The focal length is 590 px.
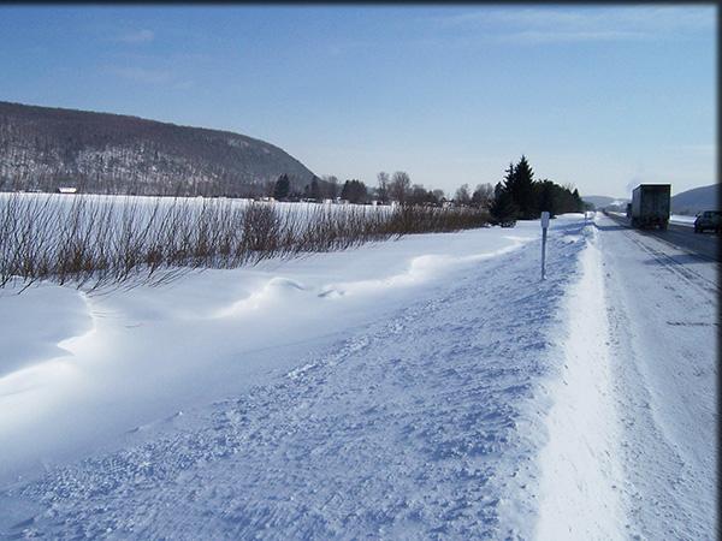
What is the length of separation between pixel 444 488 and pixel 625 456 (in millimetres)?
1778

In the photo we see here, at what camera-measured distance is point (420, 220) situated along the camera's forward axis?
3497 centimetres

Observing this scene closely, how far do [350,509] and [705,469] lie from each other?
9.01 ft

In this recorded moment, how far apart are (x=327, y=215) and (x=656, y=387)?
18.6 metres

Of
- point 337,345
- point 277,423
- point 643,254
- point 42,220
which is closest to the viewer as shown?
point 277,423

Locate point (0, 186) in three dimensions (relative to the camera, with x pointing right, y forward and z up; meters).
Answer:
(-6.90, 11.30, 1.60)

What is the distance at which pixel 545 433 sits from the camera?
416 centimetres

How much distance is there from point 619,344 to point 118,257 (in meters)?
9.68

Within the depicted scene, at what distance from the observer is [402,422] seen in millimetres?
4695

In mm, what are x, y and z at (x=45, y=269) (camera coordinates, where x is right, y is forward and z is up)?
(-6050, 11297, 12)

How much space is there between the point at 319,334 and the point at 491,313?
9.41ft

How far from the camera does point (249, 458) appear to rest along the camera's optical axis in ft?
14.0

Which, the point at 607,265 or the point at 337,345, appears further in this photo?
the point at 607,265

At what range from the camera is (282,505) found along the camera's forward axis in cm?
350

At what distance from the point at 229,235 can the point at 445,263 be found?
744cm

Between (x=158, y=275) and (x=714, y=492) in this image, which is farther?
(x=158, y=275)

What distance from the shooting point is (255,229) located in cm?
1828

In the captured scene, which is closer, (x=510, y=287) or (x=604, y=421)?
(x=604, y=421)

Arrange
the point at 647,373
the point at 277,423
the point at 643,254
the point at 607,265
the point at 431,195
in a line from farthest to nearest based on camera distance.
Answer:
1. the point at 431,195
2. the point at 643,254
3. the point at 607,265
4. the point at 647,373
5. the point at 277,423

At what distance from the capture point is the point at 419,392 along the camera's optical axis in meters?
5.51

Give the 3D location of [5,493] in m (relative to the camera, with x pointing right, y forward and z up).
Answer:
(-2.47, 4.09, -1.55)

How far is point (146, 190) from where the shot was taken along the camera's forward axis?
46.8 ft

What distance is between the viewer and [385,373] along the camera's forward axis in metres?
6.35
